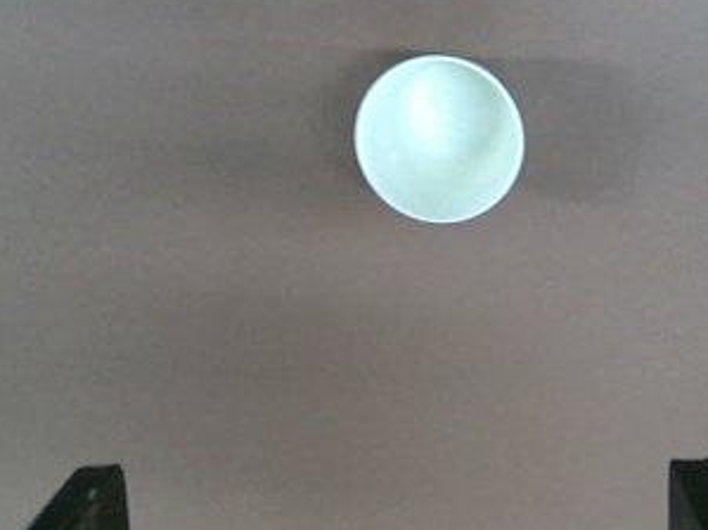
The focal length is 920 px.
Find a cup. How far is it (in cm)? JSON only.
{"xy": [439, 136], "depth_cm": 47.1}
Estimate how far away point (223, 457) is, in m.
0.549
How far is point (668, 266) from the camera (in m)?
0.498
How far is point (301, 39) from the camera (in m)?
0.492
